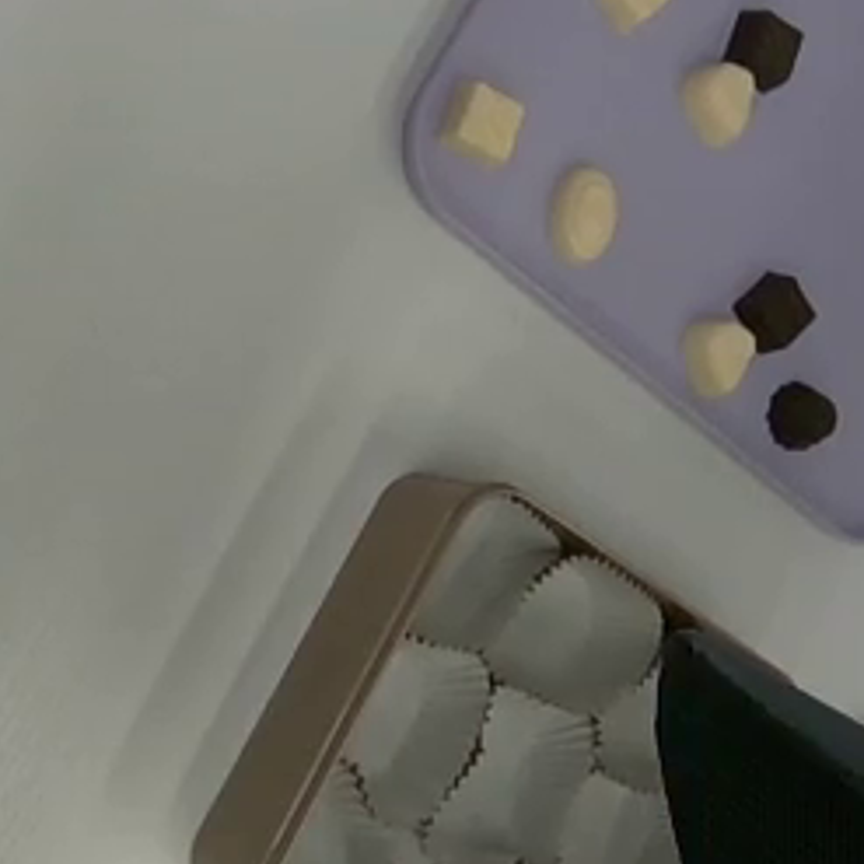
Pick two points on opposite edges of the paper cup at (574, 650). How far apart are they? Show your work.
Real span ≈ 5.5 cm
Edge pixels: (543, 694), (624, 580)
Apparent span = √((624 − 543)² + (694 − 580)²) = 140 px
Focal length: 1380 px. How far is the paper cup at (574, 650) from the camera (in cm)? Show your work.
Distance = focal length × real span ÷ apparent span = 1380 × 5.5 ÷ 140 = 54.2 cm
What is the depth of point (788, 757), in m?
0.11
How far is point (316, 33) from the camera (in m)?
0.50
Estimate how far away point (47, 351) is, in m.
0.47
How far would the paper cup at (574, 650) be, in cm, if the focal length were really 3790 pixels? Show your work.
Distance = focal length × real span ÷ apparent span = 3790 × 5.5 ÷ 140 = 148.9 cm
